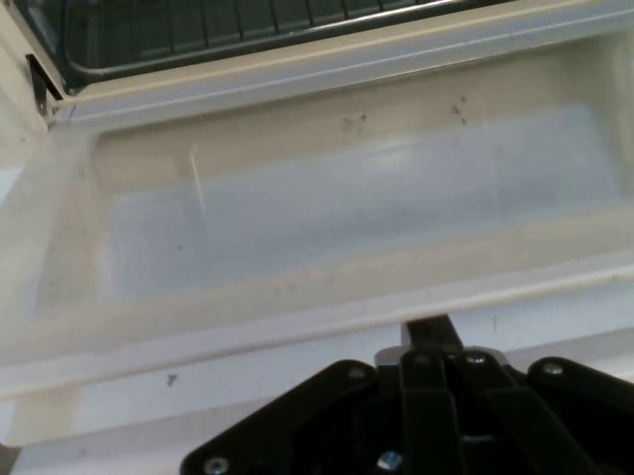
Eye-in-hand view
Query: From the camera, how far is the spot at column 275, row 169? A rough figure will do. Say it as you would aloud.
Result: Four hundred twenty-one millimetres
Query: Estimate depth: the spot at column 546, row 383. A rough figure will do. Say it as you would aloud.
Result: One hundred twenty-eight millimetres
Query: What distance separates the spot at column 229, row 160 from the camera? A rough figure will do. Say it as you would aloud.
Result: Four hundred twenty-seven millimetres
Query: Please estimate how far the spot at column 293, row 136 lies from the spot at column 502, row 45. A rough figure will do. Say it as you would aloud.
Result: One hundred fifty-one millimetres
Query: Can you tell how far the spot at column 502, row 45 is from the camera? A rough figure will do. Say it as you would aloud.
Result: Three hundred ninety millimetres
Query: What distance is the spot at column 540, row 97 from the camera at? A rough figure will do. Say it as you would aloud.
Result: Four hundred twenty-four millimetres
